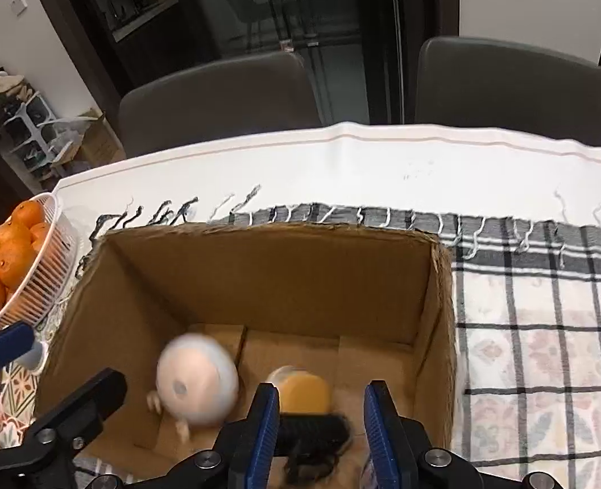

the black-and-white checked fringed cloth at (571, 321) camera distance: 26 cm
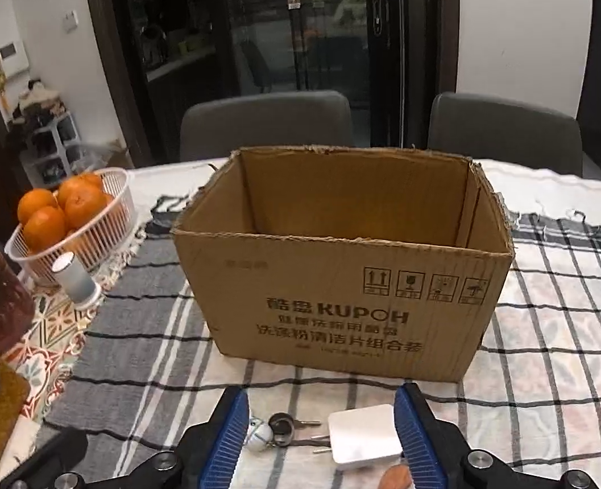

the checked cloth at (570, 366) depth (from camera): 27 cm
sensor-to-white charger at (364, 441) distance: 23 cm
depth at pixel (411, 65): 136 cm
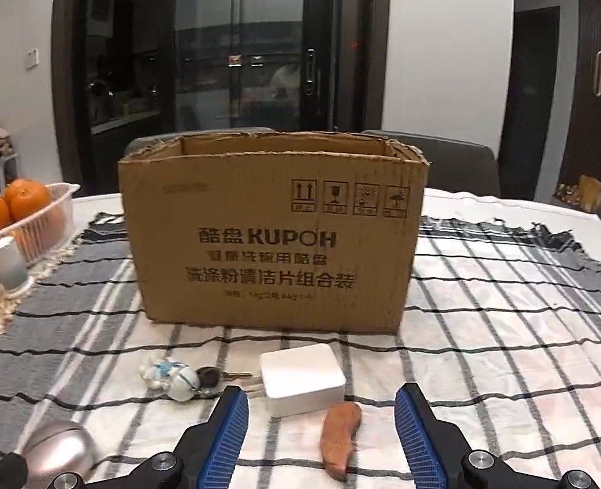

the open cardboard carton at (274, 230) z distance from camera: 26 cm
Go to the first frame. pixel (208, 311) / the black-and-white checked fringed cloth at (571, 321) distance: 35 cm
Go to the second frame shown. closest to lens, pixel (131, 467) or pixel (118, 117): Pixel (131, 467)
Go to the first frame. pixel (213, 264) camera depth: 24 cm
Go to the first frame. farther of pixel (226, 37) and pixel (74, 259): Pixel (226, 37)
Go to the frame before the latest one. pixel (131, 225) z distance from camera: 55 cm
